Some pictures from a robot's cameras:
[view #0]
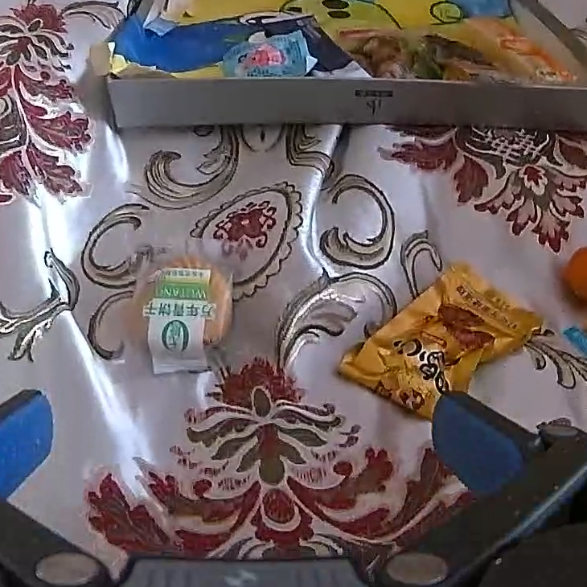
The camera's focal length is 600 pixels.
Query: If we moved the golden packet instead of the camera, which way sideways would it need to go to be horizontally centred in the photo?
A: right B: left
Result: B
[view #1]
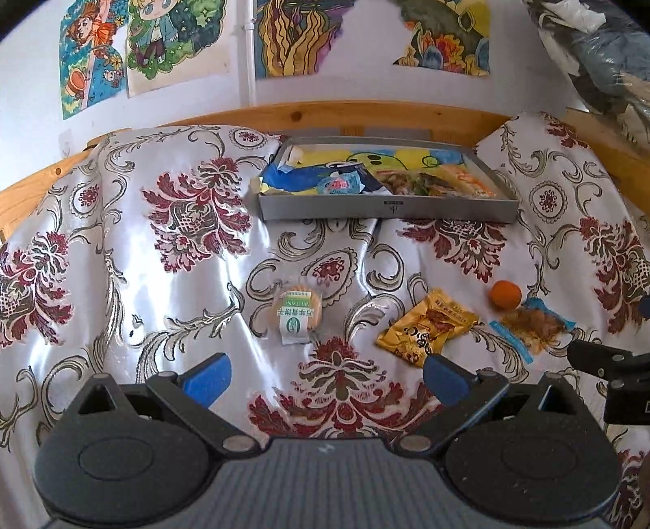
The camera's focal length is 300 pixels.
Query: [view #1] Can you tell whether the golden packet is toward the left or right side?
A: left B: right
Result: B
